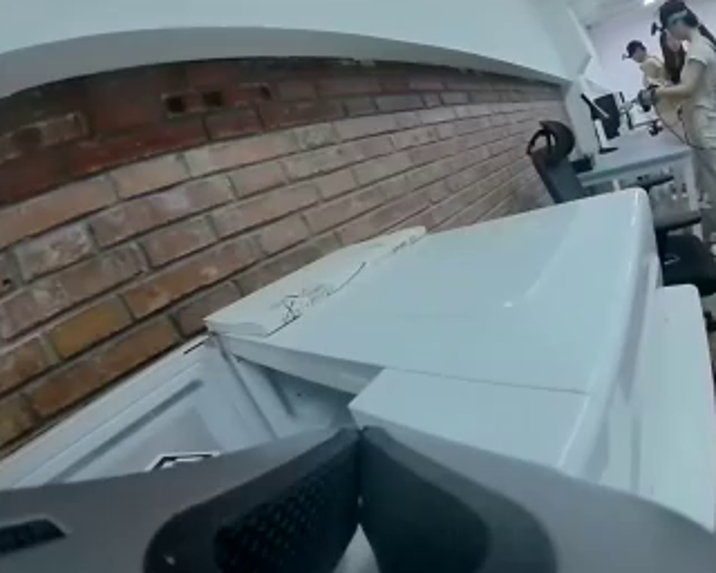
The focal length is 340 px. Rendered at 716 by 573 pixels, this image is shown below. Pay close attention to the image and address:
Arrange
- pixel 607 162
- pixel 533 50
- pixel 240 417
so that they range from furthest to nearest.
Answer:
pixel 607 162 > pixel 533 50 > pixel 240 417

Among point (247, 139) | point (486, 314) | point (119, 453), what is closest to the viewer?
point (486, 314)

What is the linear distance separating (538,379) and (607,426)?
1.12 inches

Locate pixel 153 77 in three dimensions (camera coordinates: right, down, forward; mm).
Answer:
(-369, -367, 491)

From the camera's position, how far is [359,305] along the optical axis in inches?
10.69

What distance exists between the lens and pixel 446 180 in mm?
1034

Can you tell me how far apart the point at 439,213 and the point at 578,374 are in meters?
0.935

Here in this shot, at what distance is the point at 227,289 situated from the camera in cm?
56.3

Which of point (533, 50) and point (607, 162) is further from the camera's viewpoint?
point (607, 162)

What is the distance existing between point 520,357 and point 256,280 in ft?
1.760

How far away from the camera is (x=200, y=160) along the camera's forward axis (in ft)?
1.798

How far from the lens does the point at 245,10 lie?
458mm

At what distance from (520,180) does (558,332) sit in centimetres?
157.9

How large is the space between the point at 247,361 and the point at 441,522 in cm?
41.1

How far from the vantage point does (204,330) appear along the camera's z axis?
531 mm

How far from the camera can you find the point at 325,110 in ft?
2.425

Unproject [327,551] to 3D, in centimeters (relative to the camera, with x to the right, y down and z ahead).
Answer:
(-1.0, 8.3, 9.1)

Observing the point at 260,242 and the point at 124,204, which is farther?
the point at 260,242

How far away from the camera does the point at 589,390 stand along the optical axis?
0.094 metres

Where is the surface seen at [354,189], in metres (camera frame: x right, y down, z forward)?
(-0.009, -0.229, 0.774)

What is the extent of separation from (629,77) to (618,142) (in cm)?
112.5

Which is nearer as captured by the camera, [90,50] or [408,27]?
[90,50]

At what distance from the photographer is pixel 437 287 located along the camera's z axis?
238 mm
